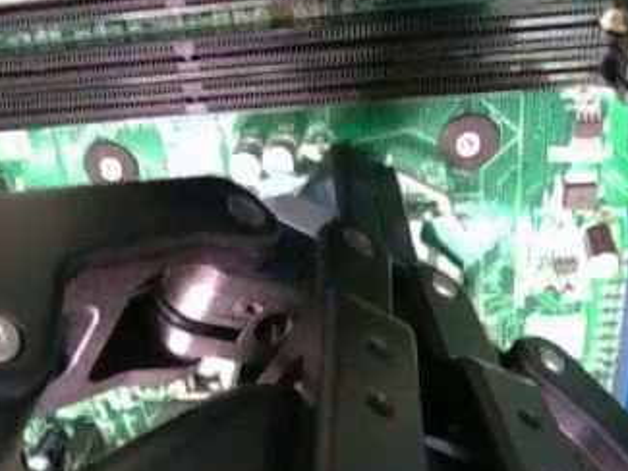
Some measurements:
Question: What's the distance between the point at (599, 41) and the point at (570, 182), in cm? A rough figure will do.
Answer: 3 centimetres

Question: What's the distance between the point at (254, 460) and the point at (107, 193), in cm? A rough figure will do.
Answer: 4 centimetres

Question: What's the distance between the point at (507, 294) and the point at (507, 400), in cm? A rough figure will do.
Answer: 8 centimetres

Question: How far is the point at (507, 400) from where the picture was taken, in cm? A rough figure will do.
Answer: 10 centimetres

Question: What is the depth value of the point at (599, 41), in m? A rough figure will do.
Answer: 0.14 metres

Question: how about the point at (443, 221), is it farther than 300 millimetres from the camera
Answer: no

